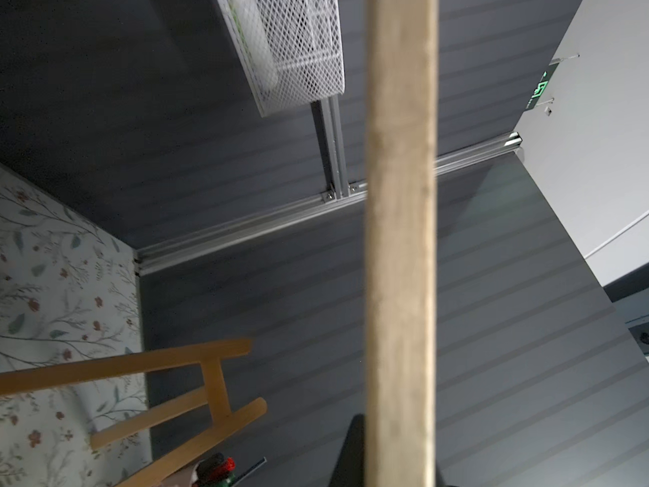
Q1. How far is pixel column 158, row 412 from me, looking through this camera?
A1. It's 0.464 m away.

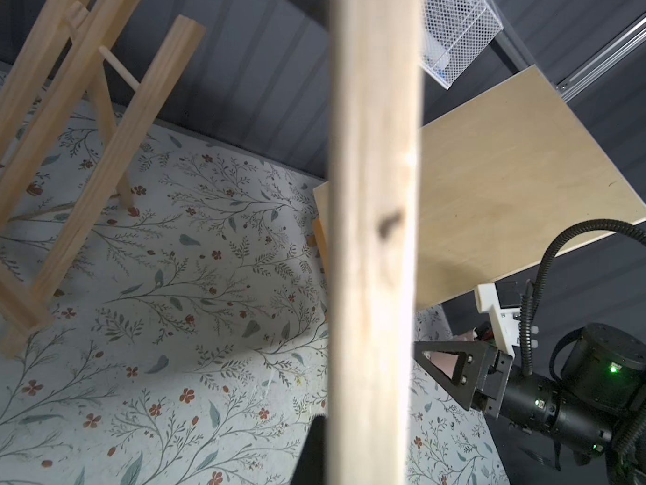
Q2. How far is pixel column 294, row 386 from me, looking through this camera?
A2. It's 0.478 m away.

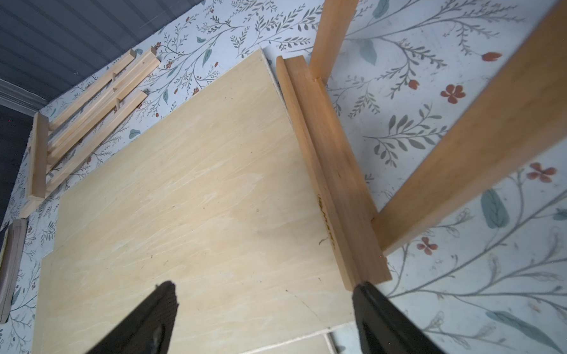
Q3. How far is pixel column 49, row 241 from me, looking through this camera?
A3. It's 0.373 m away.

